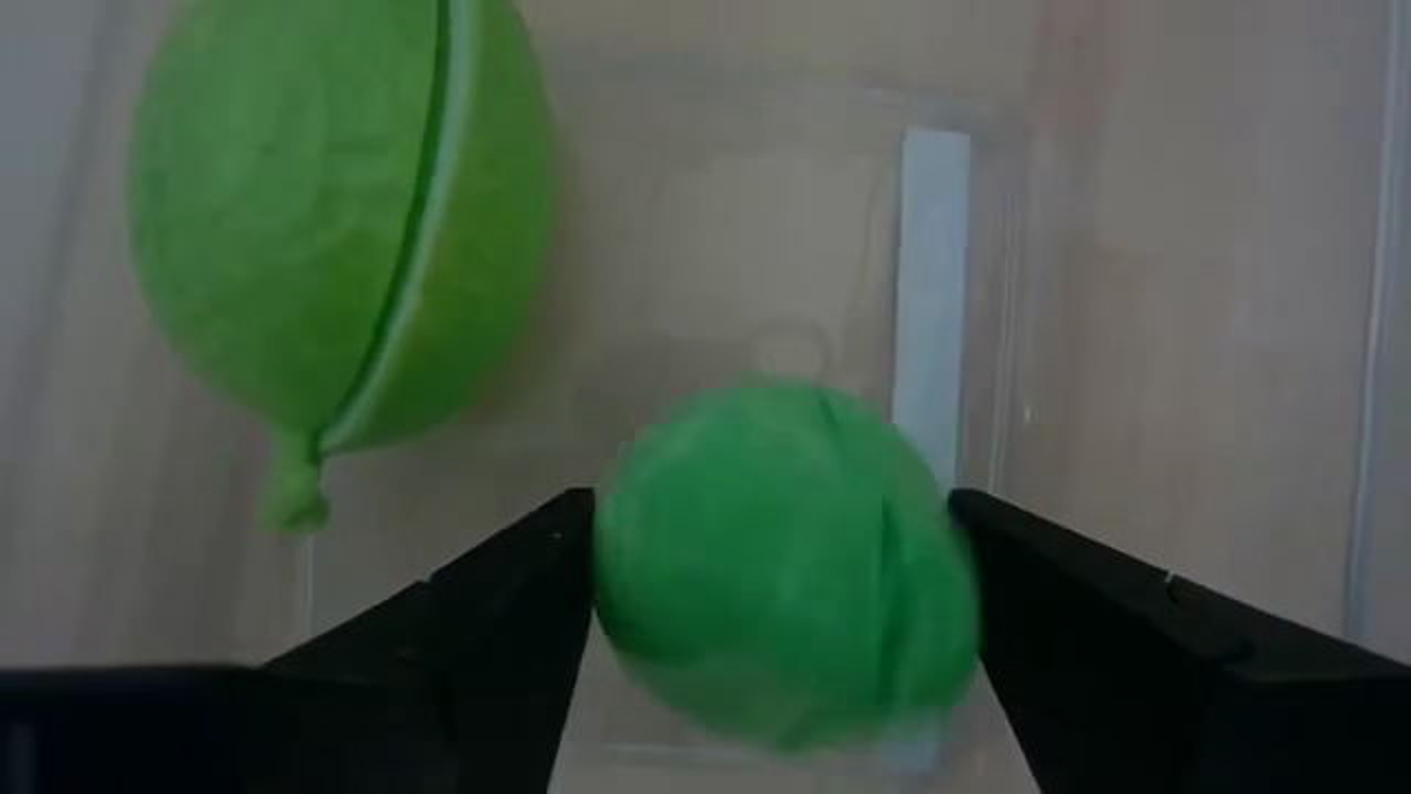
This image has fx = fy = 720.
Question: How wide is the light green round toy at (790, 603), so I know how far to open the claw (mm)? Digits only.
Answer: 42

